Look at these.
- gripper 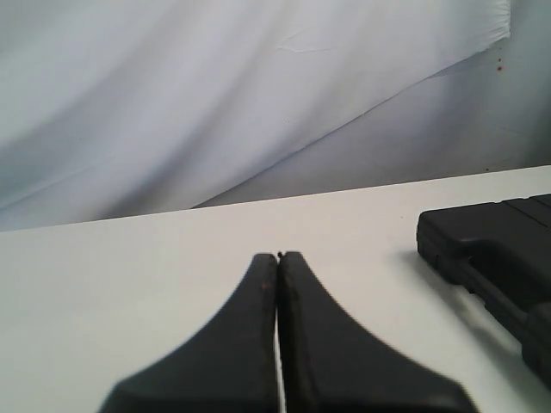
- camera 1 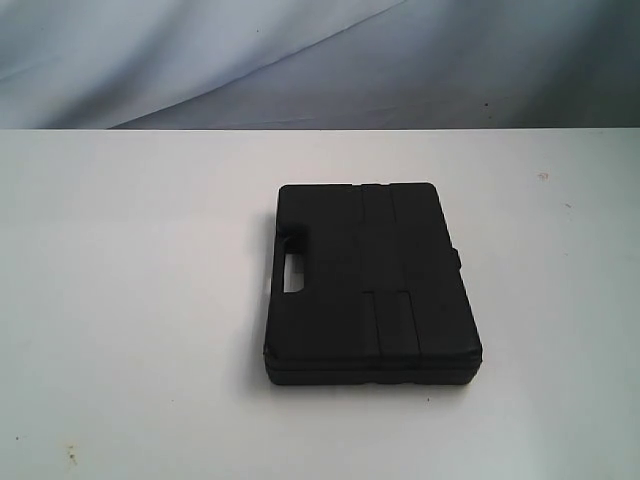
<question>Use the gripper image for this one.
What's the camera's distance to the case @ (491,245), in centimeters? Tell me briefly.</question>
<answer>About 44.5 centimeters.</answer>
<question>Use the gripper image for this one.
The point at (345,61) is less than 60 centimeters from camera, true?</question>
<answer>no</answer>
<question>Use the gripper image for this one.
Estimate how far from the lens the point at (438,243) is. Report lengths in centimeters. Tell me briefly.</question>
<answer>47.9 centimeters or so.</answer>
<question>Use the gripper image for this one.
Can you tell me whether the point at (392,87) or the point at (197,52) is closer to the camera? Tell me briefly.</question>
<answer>The point at (197,52) is closest.</answer>
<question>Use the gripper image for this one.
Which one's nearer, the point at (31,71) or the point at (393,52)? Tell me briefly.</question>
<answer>The point at (31,71) is closest.</answer>
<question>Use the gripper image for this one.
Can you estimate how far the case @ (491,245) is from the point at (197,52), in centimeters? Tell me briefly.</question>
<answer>Somewhere around 60.1 centimeters.</answer>
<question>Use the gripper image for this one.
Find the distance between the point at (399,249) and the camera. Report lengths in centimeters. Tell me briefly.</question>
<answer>That's 55.5 centimeters.</answer>
